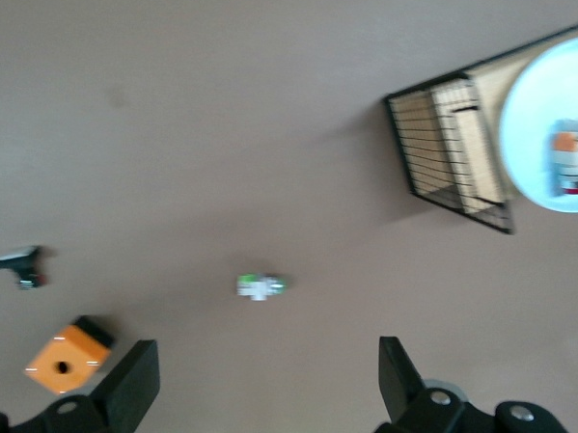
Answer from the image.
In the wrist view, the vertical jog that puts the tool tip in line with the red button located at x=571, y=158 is 92 millimeters up.
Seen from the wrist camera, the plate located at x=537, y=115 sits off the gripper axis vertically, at 139 millimeters up.
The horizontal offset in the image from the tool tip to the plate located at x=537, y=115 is 275 millimeters to the right.
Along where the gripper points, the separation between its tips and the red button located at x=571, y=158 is 233 millimeters.
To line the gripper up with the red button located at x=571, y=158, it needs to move 300 millimeters to the right.
